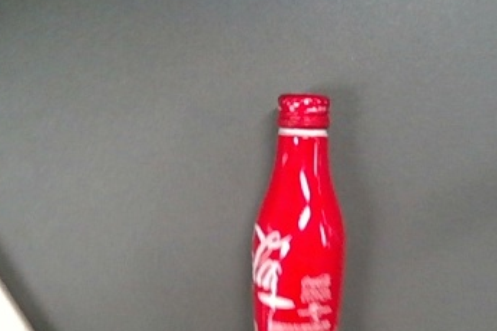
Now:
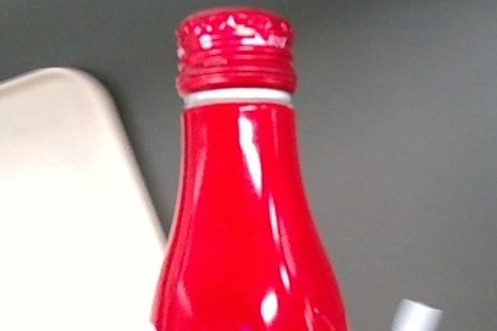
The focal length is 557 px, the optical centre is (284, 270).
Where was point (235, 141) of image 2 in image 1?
moved
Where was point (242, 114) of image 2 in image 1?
moved
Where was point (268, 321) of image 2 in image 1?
moved
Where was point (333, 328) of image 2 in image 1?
moved
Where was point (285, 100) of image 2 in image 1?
moved
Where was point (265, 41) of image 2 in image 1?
moved
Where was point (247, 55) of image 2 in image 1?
moved
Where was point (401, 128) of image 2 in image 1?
[207, 59]
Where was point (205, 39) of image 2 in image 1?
moved
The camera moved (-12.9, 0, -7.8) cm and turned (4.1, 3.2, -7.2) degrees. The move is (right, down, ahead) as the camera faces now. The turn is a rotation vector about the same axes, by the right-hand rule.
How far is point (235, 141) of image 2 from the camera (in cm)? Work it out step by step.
In image 1: it moved, so can't triangulate
Estimated depth ≈ 12.0 cm
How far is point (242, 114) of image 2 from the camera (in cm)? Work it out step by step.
In image 1: it moved, so can't triangulate
Estimated depth ≈ 12.0 cm
